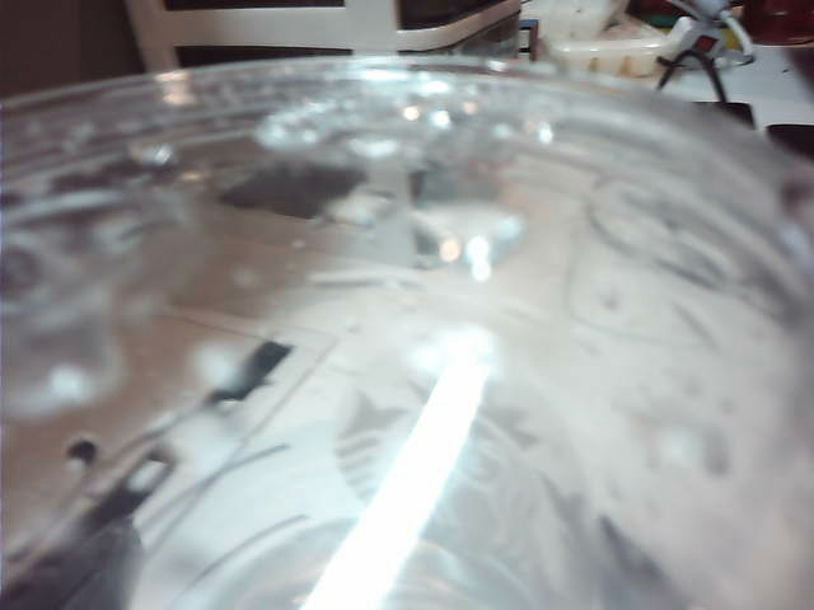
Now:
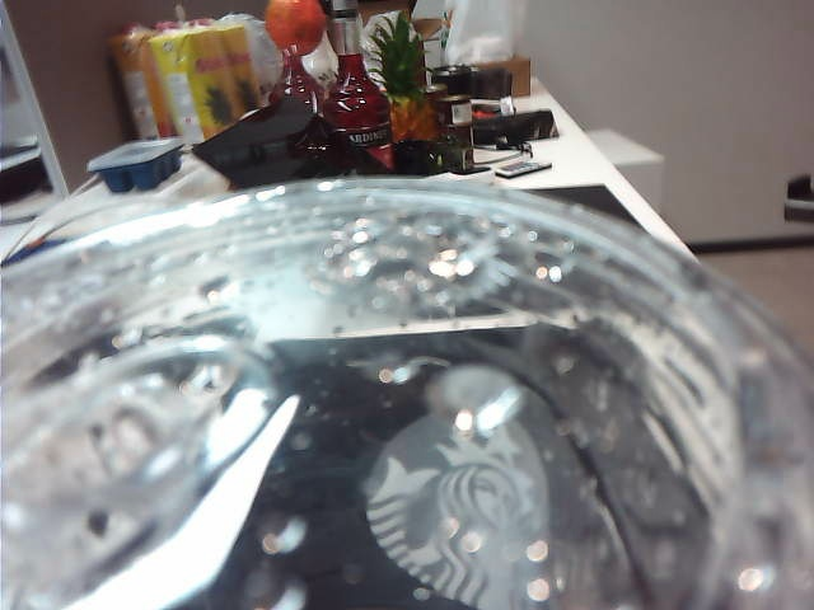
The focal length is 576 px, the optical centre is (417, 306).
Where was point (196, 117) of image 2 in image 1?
out of view
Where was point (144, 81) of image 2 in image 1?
out of view
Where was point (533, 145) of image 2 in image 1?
out of view
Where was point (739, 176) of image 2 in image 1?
out of view
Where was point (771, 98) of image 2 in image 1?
out of view
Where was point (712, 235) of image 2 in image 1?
out of view
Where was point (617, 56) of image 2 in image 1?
out of view
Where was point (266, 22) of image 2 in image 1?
out of view
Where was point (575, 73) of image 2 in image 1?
out of view
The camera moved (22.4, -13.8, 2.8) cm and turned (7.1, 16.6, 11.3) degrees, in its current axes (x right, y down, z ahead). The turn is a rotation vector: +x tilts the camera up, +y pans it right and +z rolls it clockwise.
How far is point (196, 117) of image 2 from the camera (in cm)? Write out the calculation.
Match in image 1: out of view, so can't triangulate
Depth ≈ 73.9 cm
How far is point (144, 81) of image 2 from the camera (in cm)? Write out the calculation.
Match in image 1: out of view, so can't triangulate
Depth ≈ 75.8 cm
